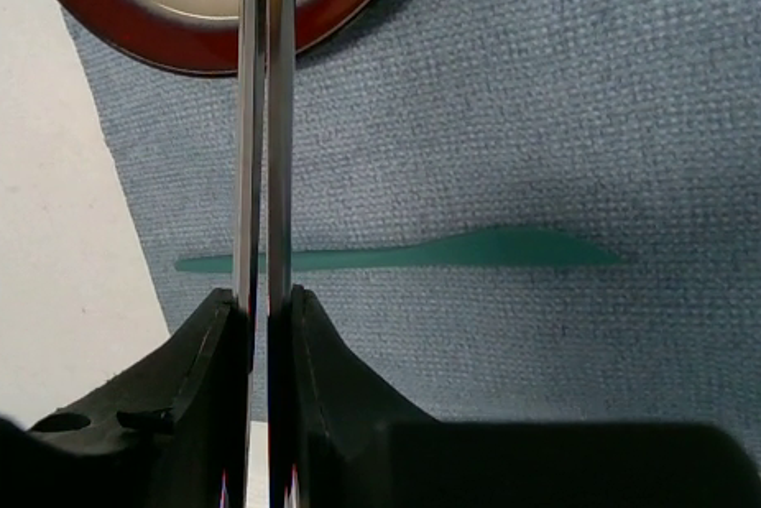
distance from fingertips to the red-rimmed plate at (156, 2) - 15.2 cm
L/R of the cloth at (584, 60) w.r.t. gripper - Right
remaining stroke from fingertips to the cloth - 7.5 cm
